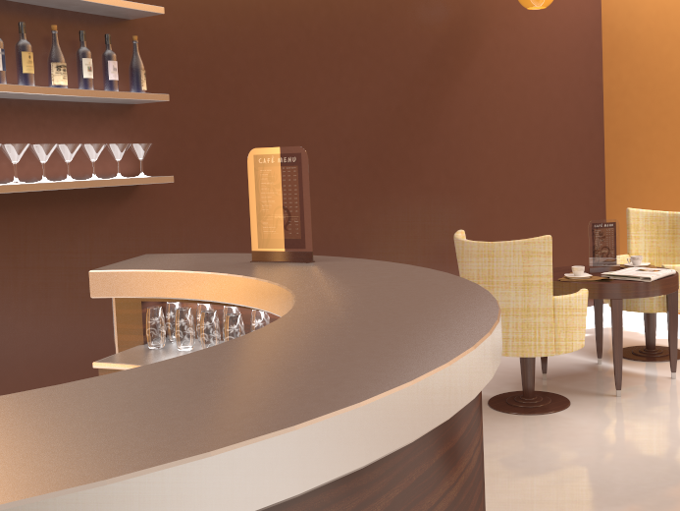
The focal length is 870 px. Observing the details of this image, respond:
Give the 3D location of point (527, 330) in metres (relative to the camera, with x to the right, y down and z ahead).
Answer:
(1.01, 0.41, 4.67)

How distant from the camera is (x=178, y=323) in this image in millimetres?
3052

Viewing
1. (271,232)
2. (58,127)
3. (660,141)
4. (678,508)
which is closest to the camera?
(271,232)

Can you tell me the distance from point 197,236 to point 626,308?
2921mm

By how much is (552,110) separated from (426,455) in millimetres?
5953

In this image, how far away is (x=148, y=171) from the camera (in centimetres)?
479

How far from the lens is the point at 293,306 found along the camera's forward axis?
2204 millimetres

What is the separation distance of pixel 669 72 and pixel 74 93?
4752 millimetres

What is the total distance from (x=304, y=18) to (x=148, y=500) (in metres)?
4.88

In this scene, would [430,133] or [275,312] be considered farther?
[430,133]

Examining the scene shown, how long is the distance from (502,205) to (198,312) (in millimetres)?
4164

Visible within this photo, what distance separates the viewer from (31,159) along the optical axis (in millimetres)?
4181

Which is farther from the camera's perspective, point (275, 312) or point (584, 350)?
point (584, 350)

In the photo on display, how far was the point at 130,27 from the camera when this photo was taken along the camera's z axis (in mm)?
4649

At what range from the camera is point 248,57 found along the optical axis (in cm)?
531

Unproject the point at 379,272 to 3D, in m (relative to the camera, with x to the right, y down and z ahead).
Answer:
(0.12, 0.05, 2.76)

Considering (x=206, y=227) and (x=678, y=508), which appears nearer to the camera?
(x=678, y=508)

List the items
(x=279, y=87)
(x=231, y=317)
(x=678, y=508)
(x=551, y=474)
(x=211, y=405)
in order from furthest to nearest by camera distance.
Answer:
(x=279, y=87) → (x=551, y=474) → (x=678, y=508) → (x=231, y=317) → (x=211, y=405)

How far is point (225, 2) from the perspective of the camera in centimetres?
516

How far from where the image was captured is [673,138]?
6.78 metres

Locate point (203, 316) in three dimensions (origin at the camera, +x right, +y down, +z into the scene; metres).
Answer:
(-0.46, 0.20, 2.97)

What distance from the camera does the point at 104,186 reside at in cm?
423

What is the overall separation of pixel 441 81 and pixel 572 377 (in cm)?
238
